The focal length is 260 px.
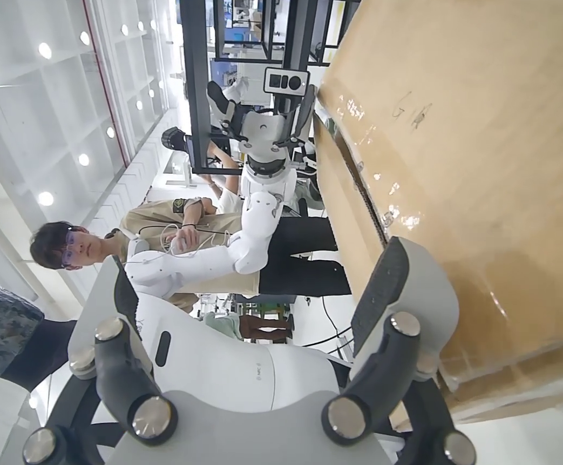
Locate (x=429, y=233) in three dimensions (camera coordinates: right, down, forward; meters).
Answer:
(0.074, 0.002, 0.135)

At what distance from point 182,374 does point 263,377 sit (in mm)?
160

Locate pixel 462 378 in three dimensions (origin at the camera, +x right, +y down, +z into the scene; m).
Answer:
(0.073, 0.060, 0.107)

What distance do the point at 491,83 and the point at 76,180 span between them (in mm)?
5097

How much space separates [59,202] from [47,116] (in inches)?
48.32

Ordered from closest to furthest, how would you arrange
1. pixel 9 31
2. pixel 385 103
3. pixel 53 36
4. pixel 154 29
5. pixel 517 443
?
pixel 385 103 → pixel 517 443 → pixel 9 31 → pixel 53 36 → pixel 154 29

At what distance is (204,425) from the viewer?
5.3cm

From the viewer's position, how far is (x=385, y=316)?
77 millimetres

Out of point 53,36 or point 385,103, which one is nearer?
point 385,103

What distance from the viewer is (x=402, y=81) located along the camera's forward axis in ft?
0.56

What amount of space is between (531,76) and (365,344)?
0.12 meters

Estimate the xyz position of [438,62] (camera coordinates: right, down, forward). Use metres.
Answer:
(0.085, -0.091, 0.140)

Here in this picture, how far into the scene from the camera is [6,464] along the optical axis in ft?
7.94

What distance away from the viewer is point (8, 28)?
99.96 inches

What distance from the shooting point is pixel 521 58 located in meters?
0.10

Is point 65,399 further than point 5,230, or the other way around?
point 5,230

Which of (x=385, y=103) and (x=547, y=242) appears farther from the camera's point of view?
(x=385, y=103)

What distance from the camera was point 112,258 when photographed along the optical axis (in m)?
0.10

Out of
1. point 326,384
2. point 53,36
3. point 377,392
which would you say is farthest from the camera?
point 53,36

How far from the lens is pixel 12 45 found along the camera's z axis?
8.585ft

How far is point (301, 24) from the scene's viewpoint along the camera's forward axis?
755mm

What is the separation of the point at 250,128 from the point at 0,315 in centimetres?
48.7
